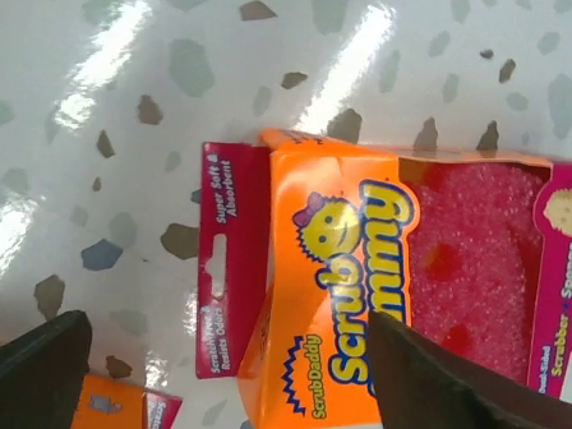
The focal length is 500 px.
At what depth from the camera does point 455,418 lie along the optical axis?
0.085 m

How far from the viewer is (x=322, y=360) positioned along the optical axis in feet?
0.583

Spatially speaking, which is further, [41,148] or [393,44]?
[393,44]

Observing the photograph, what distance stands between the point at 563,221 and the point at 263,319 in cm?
11.9

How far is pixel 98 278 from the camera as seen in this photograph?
0.190m

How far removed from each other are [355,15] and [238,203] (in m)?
0.086

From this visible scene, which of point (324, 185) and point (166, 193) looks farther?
point (166, 193)

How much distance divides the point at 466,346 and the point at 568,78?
0.129 metres

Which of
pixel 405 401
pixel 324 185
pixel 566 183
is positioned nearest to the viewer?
pixel 405 401

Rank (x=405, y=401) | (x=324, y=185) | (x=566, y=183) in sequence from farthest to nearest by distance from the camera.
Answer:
(x=566, y=183), (x=324, y=185), (x=405, y=401)

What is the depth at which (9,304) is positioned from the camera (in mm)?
183

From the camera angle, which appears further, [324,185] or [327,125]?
[327,125]

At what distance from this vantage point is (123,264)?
19.2cm

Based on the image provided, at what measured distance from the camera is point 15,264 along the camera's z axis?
0.180 metres

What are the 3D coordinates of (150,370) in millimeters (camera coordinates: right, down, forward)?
(-58, 66, 204)

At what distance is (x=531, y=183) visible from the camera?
0.187 m

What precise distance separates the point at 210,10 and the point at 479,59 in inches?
4.50

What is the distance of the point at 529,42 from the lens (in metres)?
0.221

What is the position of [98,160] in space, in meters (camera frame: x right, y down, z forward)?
(-0.070, -0.020, 0.182)

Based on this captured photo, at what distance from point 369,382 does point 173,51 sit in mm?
142

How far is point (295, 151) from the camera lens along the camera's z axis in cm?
16.3

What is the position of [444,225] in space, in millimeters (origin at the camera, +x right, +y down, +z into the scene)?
(56, 4, 181)

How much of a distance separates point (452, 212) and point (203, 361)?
0.118 m
